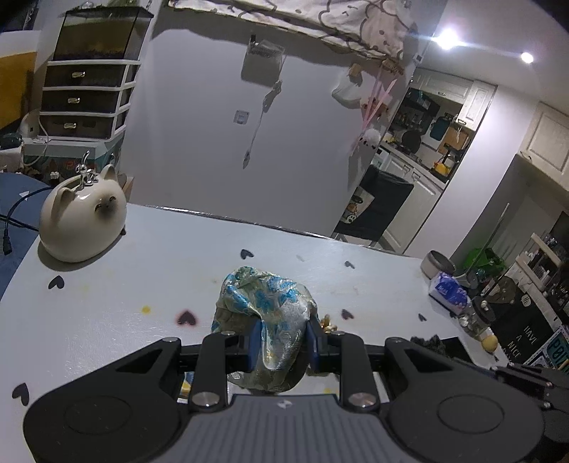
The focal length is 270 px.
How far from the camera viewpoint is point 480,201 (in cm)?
153.1

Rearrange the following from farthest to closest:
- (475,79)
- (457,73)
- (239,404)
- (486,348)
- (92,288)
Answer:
(457,73) → (475,79) → (486,348) → (92,288) → (239,404)

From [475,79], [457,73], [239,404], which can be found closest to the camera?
[239,404]

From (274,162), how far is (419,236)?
159.1 centimetres

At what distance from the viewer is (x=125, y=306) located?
32.5 centimetres

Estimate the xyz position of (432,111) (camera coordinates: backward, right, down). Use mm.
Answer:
(-2383, 1728, -1730)

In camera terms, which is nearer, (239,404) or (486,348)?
(239,404)

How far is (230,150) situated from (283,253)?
2.309 ft

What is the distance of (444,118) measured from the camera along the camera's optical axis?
2292 mm

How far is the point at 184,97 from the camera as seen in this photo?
85.1 centimetres

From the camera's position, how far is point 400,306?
0.575 metres

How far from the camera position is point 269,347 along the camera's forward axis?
128 millimetres

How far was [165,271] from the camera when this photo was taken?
0.404 metres

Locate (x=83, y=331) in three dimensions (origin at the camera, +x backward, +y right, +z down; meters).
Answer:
(-0.265, -0.262, 0.093)

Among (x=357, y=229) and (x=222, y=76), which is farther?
(x=357, y=229)

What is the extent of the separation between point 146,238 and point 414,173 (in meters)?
2.440

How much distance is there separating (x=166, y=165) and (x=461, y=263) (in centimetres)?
215.7

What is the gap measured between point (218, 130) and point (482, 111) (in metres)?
2.067

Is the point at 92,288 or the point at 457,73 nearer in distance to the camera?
the point at 92,288

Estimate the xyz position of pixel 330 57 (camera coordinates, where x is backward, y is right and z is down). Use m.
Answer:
(-0.839, 0.190, -0.826)

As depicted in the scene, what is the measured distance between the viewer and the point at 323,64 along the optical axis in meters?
0.858

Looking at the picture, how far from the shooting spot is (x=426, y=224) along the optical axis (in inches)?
80.77

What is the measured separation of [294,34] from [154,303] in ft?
3.426
